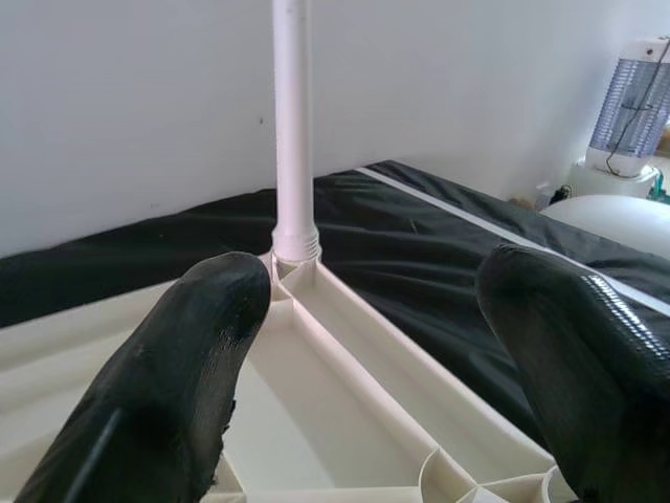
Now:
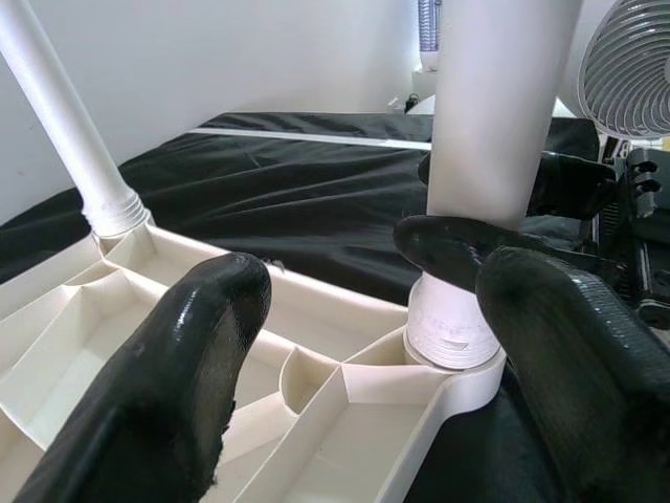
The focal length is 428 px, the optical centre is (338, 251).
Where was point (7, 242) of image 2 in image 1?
[199, 227]
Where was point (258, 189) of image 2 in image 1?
[410, 255]
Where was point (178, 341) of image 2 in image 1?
on the gripper
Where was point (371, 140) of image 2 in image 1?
[528, 242]
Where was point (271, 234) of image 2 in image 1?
[416, 308]
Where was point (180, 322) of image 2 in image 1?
on the gripper
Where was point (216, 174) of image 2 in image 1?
[374, 224]
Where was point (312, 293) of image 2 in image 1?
[452, 394]
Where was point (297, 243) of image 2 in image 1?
[440, 329]
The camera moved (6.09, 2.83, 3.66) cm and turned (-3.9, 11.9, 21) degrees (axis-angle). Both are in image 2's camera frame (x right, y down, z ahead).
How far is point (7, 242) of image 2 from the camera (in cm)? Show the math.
In image 1: (199, 227)
Lens distortion: small
With the camera's turn undone = (199, 227) rotated by (3.9, -11.9, -21) degrees = (89, 268)
Disparity in x = 89 - 7 = 82 px
Pixels from centre = 89 - 338 = -249 px
Depth = (focal length × move right - pixels from centre × move ahead) / disparity = (428 × 6.09 - (-249) × 3.66) / 82 = (2606.52 - (-911.34)) / 82 = 3517.86 / 82 = 42.9 cm
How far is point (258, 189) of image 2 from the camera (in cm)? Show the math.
In image 1: (410, 255)
Lens distortion: small
With the camera's turn undone = (410, 255) rotated by (3.9, -11.9, -21) degrees = (314, 217)
Disparity in x = 314 - 258 = 56 px
Pixels from centre = 314 - 338 = -24 px
Depth = (focal length × move right - pixels from centre × move ahead) / disparity = (428 × 6.09 - (-24) × 3.66) / 56 = (2606.52 - (-87.84)) / 56 = 2694.36 / 56 = 48.1 cm
